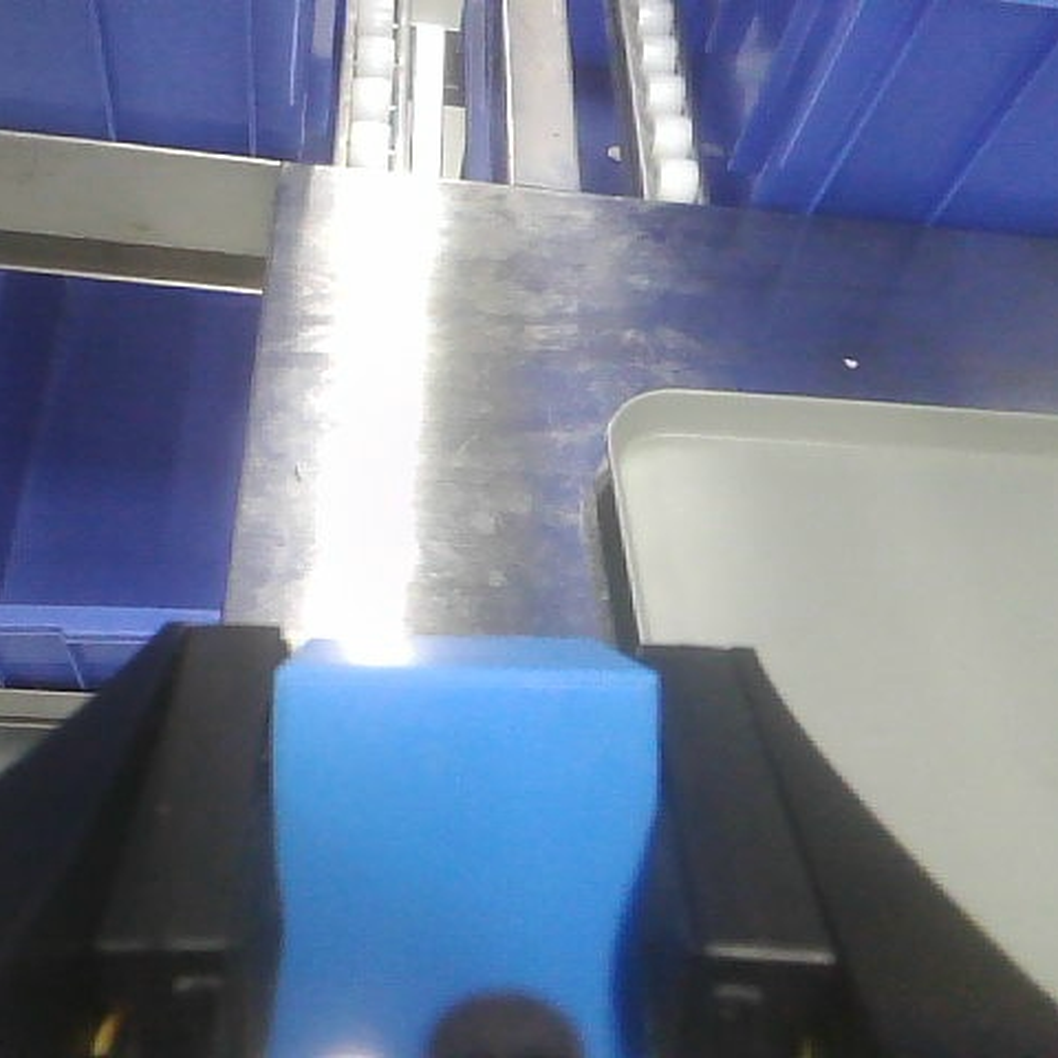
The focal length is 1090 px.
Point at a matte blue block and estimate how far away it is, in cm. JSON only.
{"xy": [466, 783], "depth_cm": 9.5}
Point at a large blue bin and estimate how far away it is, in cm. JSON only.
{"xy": [206, 76], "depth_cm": 48.0}
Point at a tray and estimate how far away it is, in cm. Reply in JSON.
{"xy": [935, 574], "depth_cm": 40.1}
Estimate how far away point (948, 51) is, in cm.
47.9
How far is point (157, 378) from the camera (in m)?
1.122
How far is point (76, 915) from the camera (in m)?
0.075
